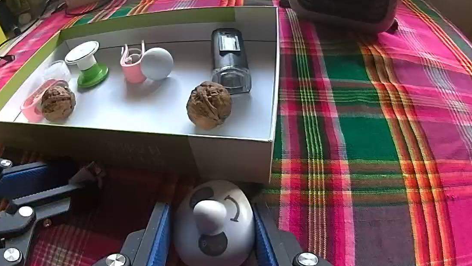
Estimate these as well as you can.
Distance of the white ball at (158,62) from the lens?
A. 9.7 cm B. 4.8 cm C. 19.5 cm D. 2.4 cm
C
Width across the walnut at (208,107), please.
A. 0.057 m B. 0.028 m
B
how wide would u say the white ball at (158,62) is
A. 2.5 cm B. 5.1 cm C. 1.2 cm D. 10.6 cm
A
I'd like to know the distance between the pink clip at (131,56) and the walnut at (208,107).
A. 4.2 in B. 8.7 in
A
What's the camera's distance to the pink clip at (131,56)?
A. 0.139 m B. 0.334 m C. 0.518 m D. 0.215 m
D
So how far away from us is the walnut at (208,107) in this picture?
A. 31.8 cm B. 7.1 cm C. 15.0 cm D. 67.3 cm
C
